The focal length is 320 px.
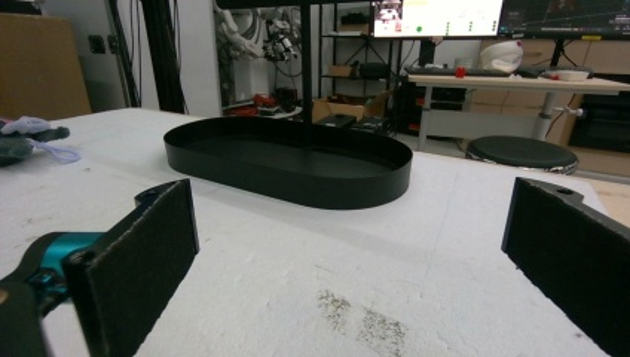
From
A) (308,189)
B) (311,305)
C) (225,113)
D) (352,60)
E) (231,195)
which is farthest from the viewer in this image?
(352,60)

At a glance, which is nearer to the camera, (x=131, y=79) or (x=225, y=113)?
(x=131, y=79)

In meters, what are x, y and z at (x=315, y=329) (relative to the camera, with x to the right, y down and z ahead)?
(0.001, 0.077, 0.164)

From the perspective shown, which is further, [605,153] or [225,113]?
[225,113]

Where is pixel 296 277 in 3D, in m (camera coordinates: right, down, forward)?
(-0.011, 0.061, 0.201)

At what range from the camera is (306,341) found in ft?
0.518

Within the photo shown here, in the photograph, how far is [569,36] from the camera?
140.6 centimetres

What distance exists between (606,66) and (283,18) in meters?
2.333

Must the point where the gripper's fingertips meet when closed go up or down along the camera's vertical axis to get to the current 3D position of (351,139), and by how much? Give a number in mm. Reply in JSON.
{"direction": "up", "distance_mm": 58}

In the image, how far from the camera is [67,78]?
69.01 inches

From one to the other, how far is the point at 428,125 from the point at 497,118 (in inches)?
13.23

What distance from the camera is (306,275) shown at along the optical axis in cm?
20.2

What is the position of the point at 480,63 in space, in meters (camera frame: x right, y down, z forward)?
(0.828, -0.576, 1.596)

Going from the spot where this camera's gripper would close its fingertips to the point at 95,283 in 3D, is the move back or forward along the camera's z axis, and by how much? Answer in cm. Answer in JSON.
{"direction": "back", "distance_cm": 6.1}

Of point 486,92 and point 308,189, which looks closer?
point 308,189

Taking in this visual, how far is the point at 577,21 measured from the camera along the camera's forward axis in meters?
1.378

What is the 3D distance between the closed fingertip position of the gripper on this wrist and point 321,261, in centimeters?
11.3

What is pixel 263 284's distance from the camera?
0.194m

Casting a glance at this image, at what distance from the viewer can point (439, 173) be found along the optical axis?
35.7cm

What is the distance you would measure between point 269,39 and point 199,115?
3.377 ft

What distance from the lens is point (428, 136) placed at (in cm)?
281.3

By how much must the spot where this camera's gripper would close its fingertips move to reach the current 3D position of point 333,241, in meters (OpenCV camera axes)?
(0.005, 0.038, 0.123)

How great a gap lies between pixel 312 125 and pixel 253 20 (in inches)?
109.33

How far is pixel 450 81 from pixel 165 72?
117.8 centimetres

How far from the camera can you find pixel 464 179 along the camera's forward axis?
0.342 metres

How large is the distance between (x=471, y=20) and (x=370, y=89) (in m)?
1.592

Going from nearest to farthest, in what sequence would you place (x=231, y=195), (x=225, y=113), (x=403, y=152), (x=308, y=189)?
(x=308, y=189) → (x=231, y=195) → (x=403, y=152) → (x=225, y=113)
